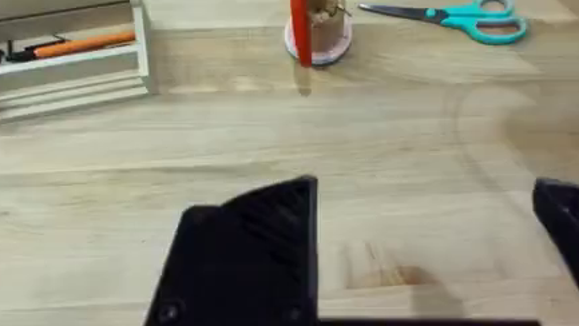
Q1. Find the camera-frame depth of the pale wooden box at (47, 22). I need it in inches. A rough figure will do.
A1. about 22 inches

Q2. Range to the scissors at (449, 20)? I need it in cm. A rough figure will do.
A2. about 59 centimetres

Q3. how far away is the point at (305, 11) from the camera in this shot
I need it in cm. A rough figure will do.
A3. about 46 centimetres

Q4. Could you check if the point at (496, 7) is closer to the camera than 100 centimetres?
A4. yes

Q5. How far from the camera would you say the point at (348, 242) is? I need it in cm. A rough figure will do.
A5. about 49 centimetres

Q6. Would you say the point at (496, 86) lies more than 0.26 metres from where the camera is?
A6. yes

